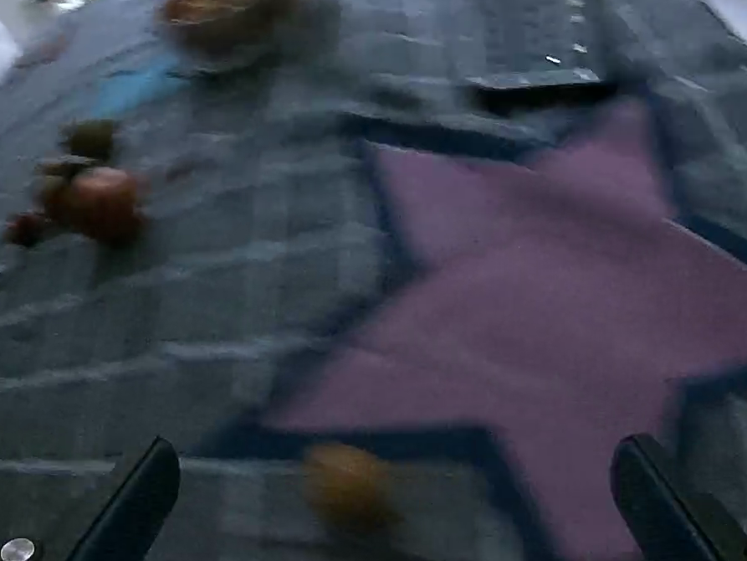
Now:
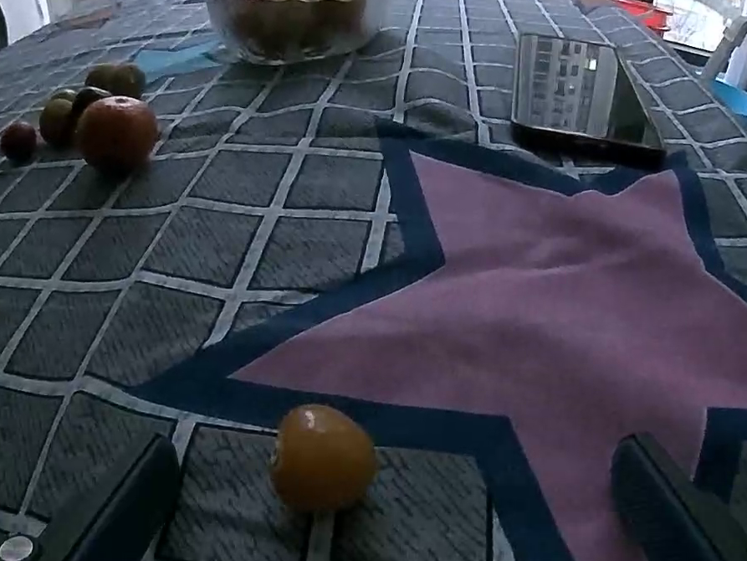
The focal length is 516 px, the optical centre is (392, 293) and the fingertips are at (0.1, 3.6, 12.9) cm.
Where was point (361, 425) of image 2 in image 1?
[375, 453]
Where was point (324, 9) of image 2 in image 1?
[259, 8]
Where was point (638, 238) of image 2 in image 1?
[604, 197]
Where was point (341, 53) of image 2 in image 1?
[290, 36]
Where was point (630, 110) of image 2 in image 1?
[587, 27]
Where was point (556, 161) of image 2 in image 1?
[517, 119]
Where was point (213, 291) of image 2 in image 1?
[232, 348]
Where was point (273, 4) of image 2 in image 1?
[209, 21]
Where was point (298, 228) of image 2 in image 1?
[290, 264]
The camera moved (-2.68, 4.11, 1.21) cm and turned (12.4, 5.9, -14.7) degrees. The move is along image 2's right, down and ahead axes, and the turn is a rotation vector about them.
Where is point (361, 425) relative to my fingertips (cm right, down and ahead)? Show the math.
Match in image 1: (375, 453)
Lens distortion: small
Without the rotation = (375, 453) rotated by (-12.4, -5.9, 14.7) degrees = (257, 570)
Parallax in y = 570 - 425 = 145 px
Pixels from centre = 570 - 293 = 277 px
Depth = (focal length · move down - pixels from centre · move ahead) / parallax = (516 · 4.11 - 277 · 1.21) / 145 = (2120.76 - 335.17) / 145 = 1785.59 / 145 = 12.3 cm
Right of the camera = (x - centre x) · depth / focal length = (361 - 392) · 12.3 / 516 = -0.7 cm
Down from the camera = (y - centre y) · depth / focal length = (425 - 293) · 12.3 / 516 = 3.1 cm
From the fingertips = (right, down, depth) - fingertips = (-0.7, 3.1, 12.3) - (0.1, 3.6, 12.9) = (-0.8, -0.5, -0.6) cm
Would the fingertips close on that exact spot? yes
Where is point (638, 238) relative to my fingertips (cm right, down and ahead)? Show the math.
Match in image 1: (604, 197)
Lens distortion: large, but it mostly cancels out here
Without the rotation = (604, 197) rotated by (-12.4, -5.9, 14.7) degrees = (546, 358)
Parallax in y = 358 - 238 = 120 px
Pixels from centre = 358 - 293 = 65 px
Depth = (focal length · move down - pixels from centre · move ahead) / parallax = (516 · 4.11 - 65 · 1.21) / 120 = (2120.76 - 78.65) / 120 = 2042.11 / 120 = 17.0 cm
Right of the camera ≈ 8.9 cm
Down from the camera ≈ -2.0 cm
From the fingertips = (right, down, depth) - fingertips = (8.9, -2.0, 17.0) - (0.1, 3.6, 12.9) = (8.8, -5.6, 4.1) cm
Would the fingertips close on that exact spot? no
